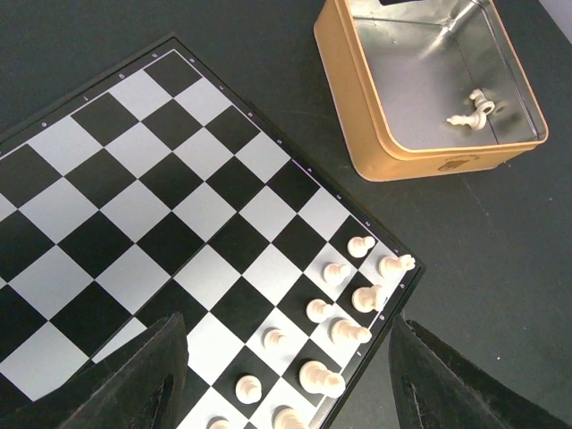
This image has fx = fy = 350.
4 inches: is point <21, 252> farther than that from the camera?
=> Yes.
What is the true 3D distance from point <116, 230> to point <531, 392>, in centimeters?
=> 35.8 centimeters.
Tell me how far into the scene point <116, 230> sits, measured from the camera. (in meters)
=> 0.222 meters.
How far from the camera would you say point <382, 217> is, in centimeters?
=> 30.5 centimeters.
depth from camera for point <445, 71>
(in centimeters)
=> 38.5 centimeters.
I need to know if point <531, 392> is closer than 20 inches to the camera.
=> Yes.
